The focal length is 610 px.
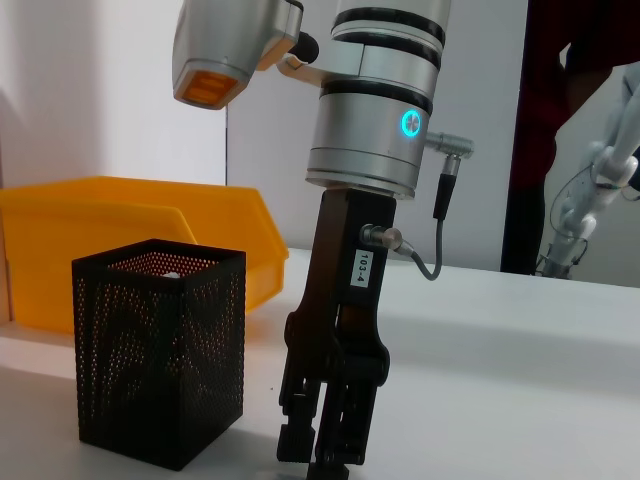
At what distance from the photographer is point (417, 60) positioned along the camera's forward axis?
28.7cm

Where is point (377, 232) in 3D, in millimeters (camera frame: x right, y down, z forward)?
(31, -5, 291)

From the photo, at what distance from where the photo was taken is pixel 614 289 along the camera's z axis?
715mm

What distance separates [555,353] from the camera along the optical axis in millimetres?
517

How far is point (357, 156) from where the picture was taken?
286 millimetres

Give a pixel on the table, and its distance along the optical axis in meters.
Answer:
(420,430), 0.387 meters

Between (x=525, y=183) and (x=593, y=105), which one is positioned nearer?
(x=525, y=183)

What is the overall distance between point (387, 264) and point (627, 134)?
1267mm

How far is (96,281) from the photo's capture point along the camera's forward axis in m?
0.330

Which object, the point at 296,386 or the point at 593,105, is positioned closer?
the point at 296,386

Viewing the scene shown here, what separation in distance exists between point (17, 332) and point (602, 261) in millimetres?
2025

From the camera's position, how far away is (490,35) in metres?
0.777

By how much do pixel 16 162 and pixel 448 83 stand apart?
0.527 meters

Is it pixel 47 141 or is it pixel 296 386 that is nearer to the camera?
pixel 296 386

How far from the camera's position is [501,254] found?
827mm

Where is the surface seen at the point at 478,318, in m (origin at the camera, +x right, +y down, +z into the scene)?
(0.162, 0.075, 0.599)

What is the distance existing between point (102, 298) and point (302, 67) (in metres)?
0.163

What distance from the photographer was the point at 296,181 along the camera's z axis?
0.883 m
